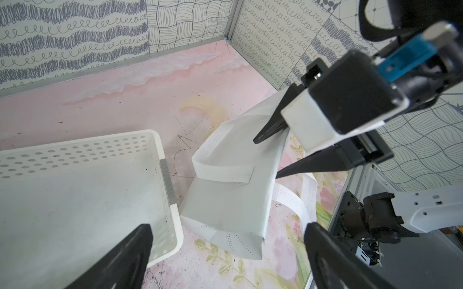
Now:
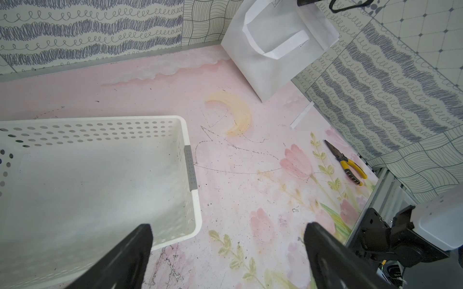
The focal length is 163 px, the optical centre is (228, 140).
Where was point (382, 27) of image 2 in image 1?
[340, 22]
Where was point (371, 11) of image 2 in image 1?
[329, 8]
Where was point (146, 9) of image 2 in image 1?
[105, 19]
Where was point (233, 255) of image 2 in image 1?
[221, 260]
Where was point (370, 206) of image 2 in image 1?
[347, 189]
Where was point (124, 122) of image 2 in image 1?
[92, 143]
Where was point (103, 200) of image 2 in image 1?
[76, 228]
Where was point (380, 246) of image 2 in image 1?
[357, 226]
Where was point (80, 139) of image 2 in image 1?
[43, 167]
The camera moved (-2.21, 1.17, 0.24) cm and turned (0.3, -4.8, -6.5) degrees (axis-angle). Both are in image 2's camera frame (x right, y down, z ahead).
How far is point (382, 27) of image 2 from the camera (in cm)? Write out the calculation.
Same point in image 1: (340, 22)
Lens distortion: small, but non-square pixels can throw off triangulation
Estimated depth ≈ 46.7 cm
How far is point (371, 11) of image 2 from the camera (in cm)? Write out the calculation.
Same point in image 1: (329, 8)
Lens distortion: small, but non-square pixels can throw off triangulation
Estimated depth ≈ 47.2 cm
